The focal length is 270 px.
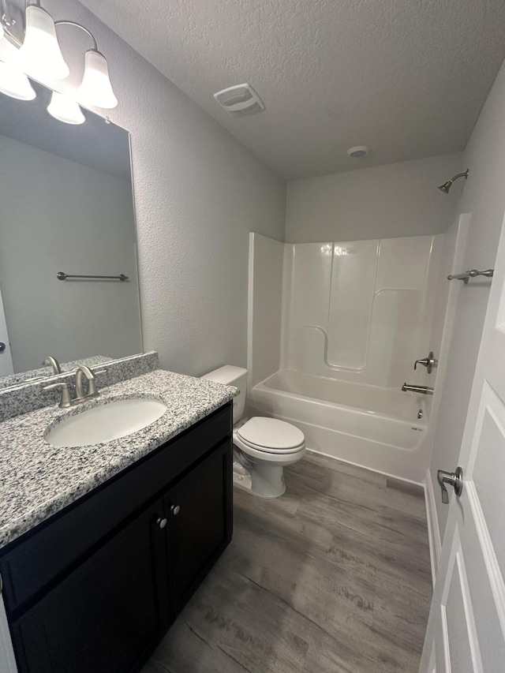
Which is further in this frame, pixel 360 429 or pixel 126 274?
pixel 360 429

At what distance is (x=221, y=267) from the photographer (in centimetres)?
198

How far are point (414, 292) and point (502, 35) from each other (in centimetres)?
161

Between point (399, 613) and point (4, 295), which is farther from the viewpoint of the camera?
point (399, 613)

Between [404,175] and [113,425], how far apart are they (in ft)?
9.32

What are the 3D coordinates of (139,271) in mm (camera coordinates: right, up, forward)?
(-587, 336, 1414)

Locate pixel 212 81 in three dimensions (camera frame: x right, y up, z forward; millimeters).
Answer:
(-209, 1338, 1431)

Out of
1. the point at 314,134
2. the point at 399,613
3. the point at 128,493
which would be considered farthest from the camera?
the point at 314,134

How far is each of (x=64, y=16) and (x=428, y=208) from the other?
2.54 m

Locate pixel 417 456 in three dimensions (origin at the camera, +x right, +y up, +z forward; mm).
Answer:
(1180, -856, 1946)

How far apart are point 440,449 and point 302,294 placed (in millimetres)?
1818

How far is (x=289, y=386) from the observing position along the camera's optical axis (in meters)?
3.00

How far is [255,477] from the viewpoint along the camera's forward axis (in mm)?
1829

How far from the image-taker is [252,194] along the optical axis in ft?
7.41

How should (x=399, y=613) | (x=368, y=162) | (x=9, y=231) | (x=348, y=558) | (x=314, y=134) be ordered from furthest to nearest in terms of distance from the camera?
1. (x=368, y=162)
2. (x=314, y=134)
3. (x=348, y=558)
4. (x=399, y=613)
5. (x=9, y=231)

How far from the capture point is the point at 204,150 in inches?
67.8

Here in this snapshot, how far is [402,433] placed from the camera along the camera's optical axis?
1981mm

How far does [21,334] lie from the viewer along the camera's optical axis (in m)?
1.03

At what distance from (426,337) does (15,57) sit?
294cm

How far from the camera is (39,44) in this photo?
0.84 meters

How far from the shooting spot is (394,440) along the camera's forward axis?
6.60 ft

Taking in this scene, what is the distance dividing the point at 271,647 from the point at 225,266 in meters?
2.00

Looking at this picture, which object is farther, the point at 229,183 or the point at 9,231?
the point at 229,183
